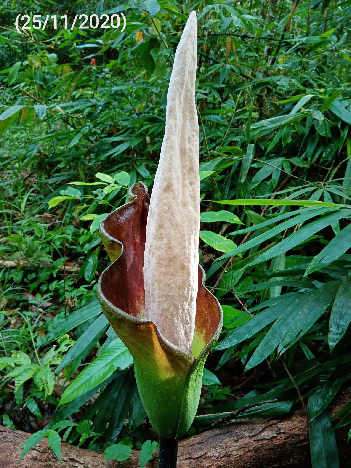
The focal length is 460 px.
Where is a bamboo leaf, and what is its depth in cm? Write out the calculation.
Position in the image: (308, 314)
Endpoints: (278, 353), (335, 281)
Size in pixels = √((335 − 278)² + (353 − 281)²) = 92 px
Actual size ≈ 18.8 cm
Distance = focal length × actual size ÷ size in pixels = 460 × 18.8 ÷ 92 = 94.0 cm
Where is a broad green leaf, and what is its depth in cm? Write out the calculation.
Position in the image: (254, 324)
Endpoints: (215, 349), (294, 295)
Size in pixels = √((294 − 215)² + (349 − 295)²) = 96 px
Actual size ≈ 20.7 cm
Distance = focal length × actual size ÷ size in pixels = 460 × 20.7 ÷ 96 = 99.2 cm
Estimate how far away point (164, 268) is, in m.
0.617
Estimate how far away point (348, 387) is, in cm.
101.9
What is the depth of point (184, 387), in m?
0.588
